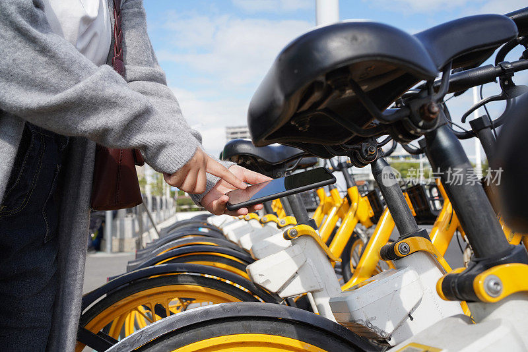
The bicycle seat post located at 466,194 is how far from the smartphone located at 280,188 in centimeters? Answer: 25.4 cm
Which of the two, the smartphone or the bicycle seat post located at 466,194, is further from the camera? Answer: The smartphone
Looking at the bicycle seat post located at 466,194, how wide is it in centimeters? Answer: 3.4 cm
